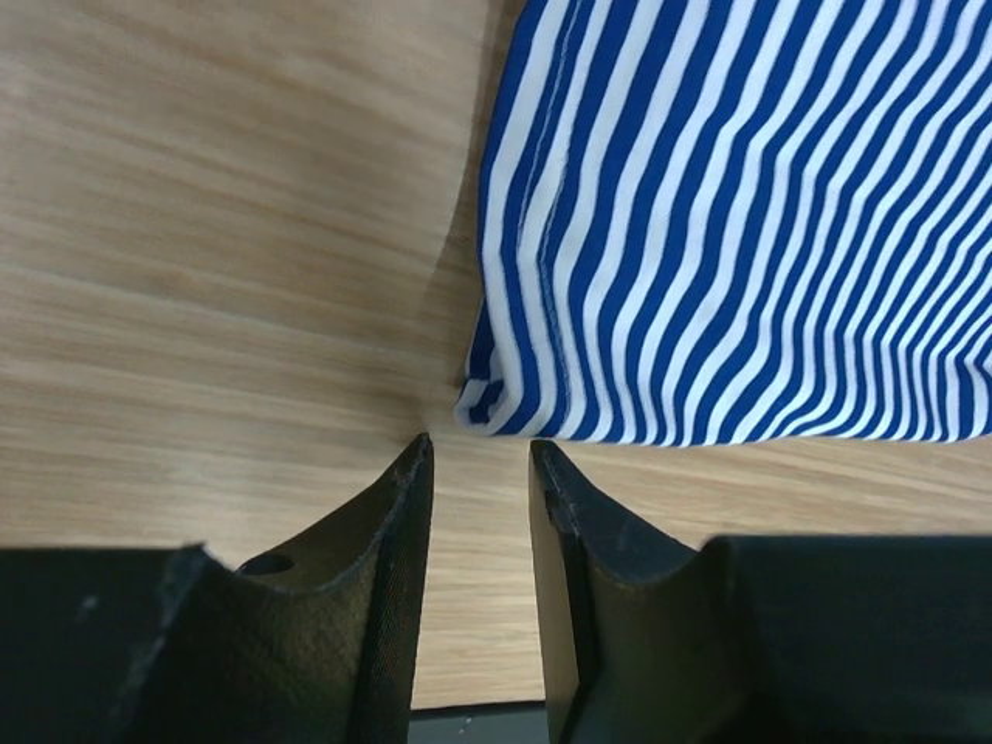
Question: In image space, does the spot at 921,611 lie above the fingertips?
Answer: no

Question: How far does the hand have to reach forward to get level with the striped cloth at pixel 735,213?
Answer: approx. 1.5 inches

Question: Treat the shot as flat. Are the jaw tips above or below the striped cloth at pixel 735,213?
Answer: below

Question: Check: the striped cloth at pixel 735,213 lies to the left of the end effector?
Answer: no

